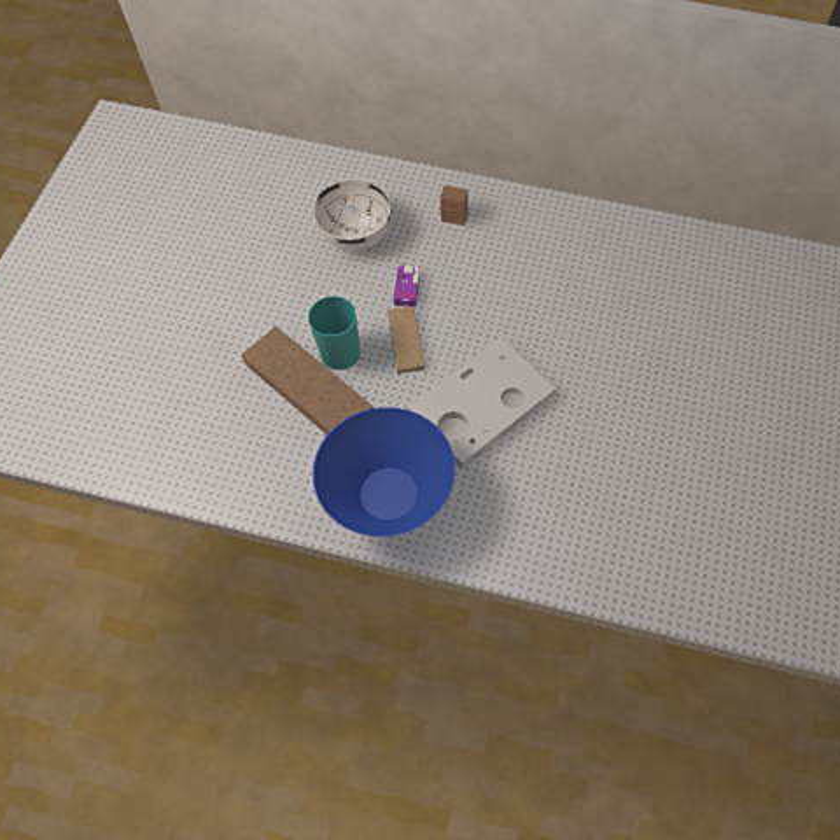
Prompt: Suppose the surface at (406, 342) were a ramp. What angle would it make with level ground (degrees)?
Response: about 0°

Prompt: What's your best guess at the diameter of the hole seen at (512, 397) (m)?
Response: about 0.029 metres

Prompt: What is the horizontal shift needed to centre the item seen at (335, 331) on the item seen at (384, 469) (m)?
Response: about 0.211 metres

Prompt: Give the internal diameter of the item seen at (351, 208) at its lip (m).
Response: about 0.101 metres

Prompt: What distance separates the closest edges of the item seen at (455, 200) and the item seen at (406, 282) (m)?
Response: about 0.094 metres

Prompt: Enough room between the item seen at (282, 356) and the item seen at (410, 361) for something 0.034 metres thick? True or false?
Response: true

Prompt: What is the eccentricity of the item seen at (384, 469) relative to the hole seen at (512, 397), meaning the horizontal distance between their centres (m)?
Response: about 0.193 metres

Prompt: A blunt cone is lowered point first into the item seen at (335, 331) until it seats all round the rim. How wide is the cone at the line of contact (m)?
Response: about 0.056 metres

